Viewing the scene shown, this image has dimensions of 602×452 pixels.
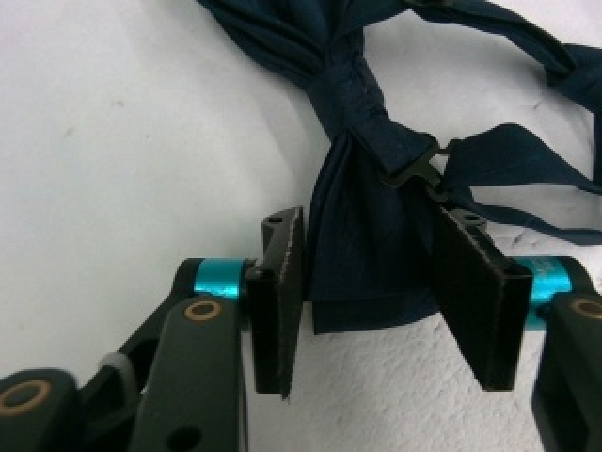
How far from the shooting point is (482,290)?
0.069 m

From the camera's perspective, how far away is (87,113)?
11.3 centimetres

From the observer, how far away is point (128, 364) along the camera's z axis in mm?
64

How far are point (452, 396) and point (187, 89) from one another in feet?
0.366

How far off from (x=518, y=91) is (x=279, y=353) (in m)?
0.108

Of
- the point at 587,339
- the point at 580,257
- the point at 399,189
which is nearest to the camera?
the point at 587,339

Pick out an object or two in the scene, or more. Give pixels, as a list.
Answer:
- dark navy fabric bow tie (371, 202)

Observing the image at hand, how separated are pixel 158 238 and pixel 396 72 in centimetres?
8.2

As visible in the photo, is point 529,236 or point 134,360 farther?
point 529,236

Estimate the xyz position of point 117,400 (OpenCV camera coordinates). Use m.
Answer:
(-0.026, 0.025, 0.060)

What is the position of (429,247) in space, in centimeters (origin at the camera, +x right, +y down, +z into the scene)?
(3.0, 0.5, 9.2)

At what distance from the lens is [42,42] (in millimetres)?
115

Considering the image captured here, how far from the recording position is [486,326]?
0.225 ft

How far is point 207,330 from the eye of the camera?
6.1 cm

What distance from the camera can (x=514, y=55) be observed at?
12.3 cm

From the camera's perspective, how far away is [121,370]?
62 mm

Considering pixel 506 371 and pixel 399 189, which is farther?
pixel 399 189

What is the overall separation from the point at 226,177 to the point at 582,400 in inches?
3.58
